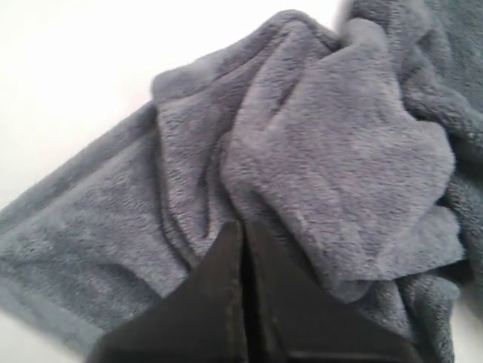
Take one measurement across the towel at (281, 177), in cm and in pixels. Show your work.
Real span ~ 28.0 cm
Opposite edges: (54, 172), (457, 181)
Span in the image = sqrt((457 - 54)**2 + (181 - 172)**2) = 403 px
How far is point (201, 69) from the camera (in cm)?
24.7
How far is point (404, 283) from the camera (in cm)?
25.5
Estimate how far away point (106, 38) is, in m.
0.27
